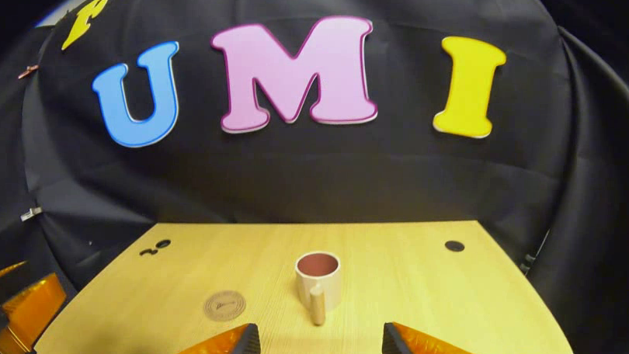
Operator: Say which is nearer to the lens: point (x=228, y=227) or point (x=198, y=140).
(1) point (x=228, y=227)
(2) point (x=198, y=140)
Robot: (2) point (x=198, y=140)
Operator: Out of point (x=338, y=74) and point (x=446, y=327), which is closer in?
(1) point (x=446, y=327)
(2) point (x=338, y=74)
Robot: (1) point (x=446, y=327)
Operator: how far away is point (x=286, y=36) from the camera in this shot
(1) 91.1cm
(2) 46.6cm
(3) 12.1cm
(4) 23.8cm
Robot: (2) 46.6cm
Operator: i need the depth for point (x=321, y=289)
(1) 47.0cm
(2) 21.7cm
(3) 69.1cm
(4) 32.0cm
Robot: (4) 32.0cm
